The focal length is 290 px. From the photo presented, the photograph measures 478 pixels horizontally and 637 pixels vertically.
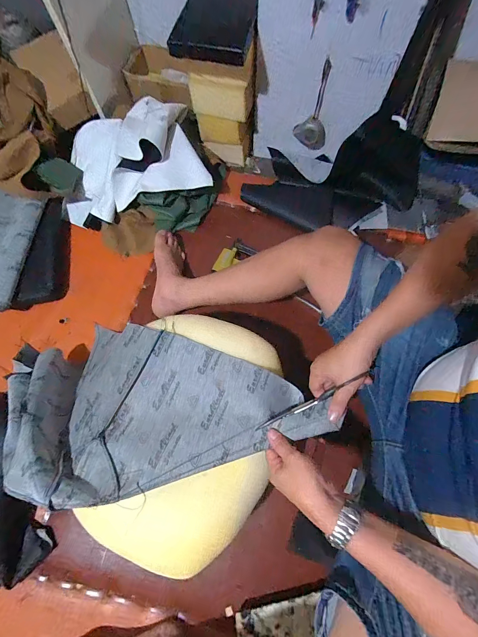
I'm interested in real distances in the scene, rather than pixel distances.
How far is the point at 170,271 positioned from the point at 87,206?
352mm

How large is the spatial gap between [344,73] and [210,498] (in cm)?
89.3

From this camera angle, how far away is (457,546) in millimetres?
332

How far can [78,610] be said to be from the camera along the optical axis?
1.909ft

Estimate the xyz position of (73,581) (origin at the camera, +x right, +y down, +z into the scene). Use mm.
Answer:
(-339, 537, 599)

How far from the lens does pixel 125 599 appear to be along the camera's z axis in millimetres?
594

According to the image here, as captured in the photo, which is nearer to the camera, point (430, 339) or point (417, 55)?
point (430, 339)

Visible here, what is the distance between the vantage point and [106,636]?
567 mm

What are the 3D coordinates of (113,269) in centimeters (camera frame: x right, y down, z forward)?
(-35.4, -13.9, 82.9)

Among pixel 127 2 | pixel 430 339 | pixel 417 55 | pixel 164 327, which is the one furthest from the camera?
pixel 127 2

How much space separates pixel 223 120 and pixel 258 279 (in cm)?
47.0

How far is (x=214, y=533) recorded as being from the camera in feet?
1.520

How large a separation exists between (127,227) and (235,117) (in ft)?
1.347

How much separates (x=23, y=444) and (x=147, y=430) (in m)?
0.202

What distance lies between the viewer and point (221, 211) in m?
0.871

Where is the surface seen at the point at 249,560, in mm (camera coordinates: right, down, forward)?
(23, 514, 623)

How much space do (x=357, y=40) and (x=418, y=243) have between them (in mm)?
496

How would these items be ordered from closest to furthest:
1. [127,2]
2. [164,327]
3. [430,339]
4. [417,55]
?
1. [430,339]
2. [164,327]
3. [417,55]
4. [127,2]

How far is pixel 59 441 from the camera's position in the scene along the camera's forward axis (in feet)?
1.738

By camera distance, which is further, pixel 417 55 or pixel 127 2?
pixel 127 2

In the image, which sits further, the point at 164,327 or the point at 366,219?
the point at 366,219

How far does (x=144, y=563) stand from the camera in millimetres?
458

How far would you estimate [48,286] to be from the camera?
2.593ft
